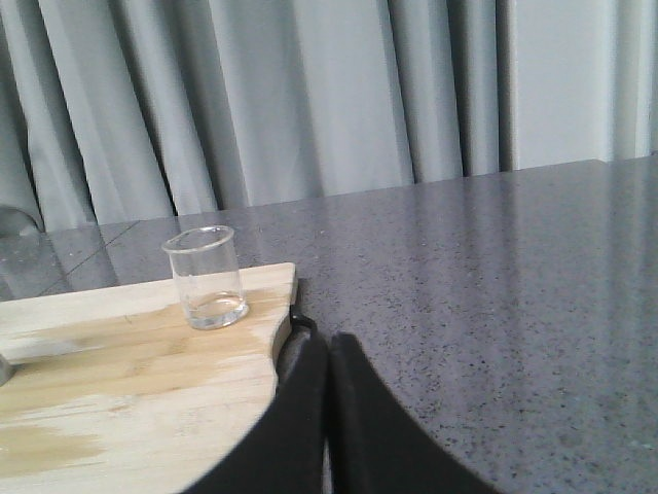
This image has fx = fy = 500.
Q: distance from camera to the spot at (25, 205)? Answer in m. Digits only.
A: 0.766
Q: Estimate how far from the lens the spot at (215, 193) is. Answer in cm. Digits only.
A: 76.7
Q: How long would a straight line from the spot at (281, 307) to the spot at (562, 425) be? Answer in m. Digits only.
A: 0.197
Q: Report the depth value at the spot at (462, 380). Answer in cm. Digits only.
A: 28.1
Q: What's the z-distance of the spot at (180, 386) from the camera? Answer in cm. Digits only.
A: 28.8
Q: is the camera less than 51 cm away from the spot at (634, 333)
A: Yes.
